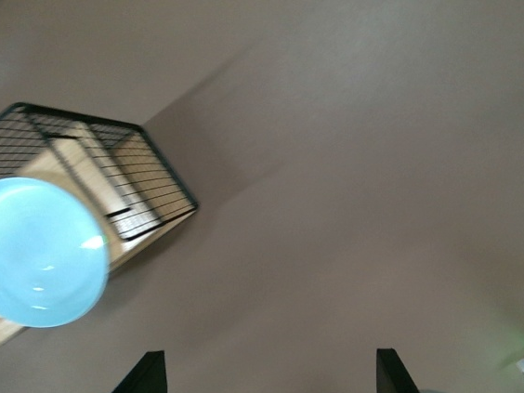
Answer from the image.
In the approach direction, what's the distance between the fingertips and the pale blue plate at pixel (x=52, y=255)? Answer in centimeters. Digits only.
26.8
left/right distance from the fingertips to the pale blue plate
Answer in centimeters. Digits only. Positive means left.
27.8
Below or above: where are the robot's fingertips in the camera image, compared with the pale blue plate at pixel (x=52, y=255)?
below
